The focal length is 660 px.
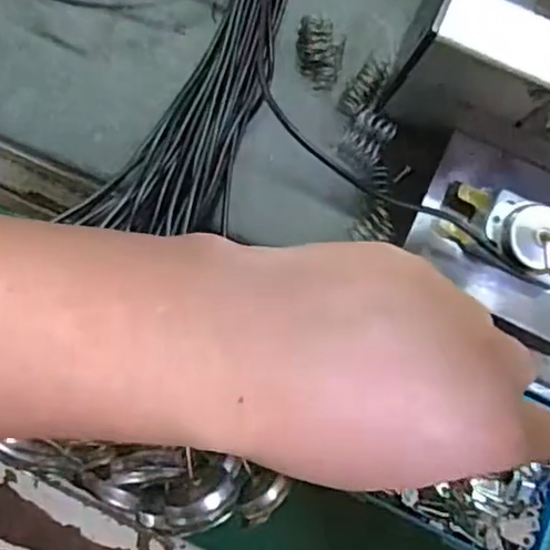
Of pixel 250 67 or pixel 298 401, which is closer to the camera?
pixel 298 401

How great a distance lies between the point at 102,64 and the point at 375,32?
0.422 feet

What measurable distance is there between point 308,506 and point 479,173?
0.560ft

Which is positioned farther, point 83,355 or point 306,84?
point 306,84

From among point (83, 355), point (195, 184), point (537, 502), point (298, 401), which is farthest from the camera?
point (537, 502)

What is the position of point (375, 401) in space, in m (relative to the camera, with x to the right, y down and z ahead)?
(0.026, 0.033, 0.182)

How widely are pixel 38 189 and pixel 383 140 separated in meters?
0.167

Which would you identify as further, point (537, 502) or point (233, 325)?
point (537, 502)

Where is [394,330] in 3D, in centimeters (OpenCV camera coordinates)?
(3.2, 1.5, 19.1)

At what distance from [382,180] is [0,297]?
0.194 m

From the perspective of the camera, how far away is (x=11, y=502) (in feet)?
0.987

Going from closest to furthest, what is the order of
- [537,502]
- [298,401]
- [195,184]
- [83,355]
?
[83,355] < [298,401] < [195,184] < [537,502]

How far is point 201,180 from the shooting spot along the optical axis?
0.277 metres

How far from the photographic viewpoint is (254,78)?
0.942 feet

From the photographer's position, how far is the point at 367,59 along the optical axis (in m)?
0.303

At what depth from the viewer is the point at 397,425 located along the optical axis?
0.605 feet

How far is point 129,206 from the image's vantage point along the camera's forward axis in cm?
25.7

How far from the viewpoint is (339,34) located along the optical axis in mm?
303

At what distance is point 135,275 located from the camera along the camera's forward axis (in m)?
0.159

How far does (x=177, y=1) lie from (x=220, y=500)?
8.60 inches

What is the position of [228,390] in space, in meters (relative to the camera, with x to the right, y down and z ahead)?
(-0.012, 0.028, 0.165)

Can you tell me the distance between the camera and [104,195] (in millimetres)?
254

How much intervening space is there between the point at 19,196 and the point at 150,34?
10.3 cm
